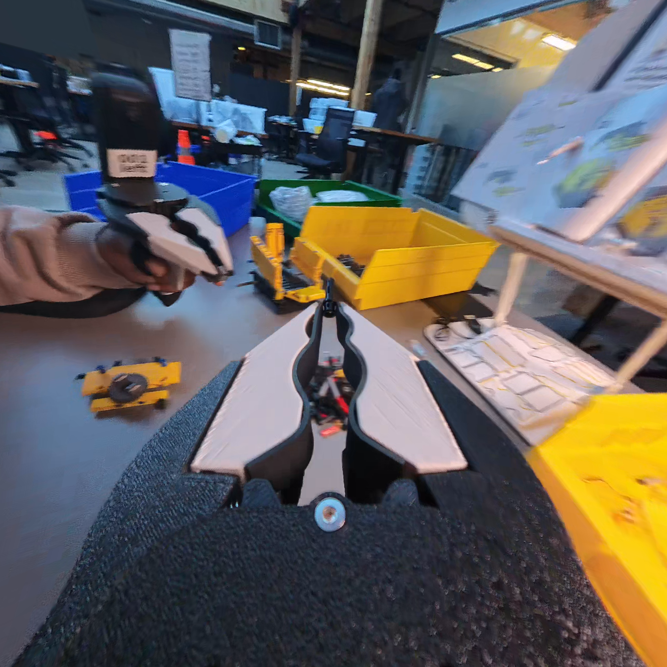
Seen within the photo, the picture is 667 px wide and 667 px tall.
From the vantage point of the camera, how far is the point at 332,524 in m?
0.052

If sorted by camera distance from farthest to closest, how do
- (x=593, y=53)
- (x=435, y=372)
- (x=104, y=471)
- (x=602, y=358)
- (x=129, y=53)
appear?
1. (x=129, y=53)
2. (x=602, y=358)
3. (x=593, y=53)
4. (x=104, y=471)
5. (x=435, y=372)

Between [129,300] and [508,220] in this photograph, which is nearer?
[508,220]

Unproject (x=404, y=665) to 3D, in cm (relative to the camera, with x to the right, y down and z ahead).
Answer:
(0.9, 4.3, 3.7)

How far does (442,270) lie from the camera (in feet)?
1.519

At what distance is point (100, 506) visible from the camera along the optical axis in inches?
7.30

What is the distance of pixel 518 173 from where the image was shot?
0.311 meters

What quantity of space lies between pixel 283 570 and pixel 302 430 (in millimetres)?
30

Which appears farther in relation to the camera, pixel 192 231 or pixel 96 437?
pixel 192 231

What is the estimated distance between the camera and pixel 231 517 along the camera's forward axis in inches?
2.00

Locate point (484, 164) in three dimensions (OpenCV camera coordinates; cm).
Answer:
(19.0, -21.3, 35.3)

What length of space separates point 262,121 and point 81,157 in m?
3.057

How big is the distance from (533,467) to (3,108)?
5251 mm

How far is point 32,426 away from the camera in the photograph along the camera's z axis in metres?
0.221

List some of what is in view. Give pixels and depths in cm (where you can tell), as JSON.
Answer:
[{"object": "yellow-black model", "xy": [281, 267]}, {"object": "yellow gear assembly", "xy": [130, 384], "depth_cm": 24.5}, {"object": "thin black pin", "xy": [328, 290], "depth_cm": 16.0}]

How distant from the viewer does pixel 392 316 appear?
435 millimetres

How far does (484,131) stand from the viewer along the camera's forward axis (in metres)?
4.195

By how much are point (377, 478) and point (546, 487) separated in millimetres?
206
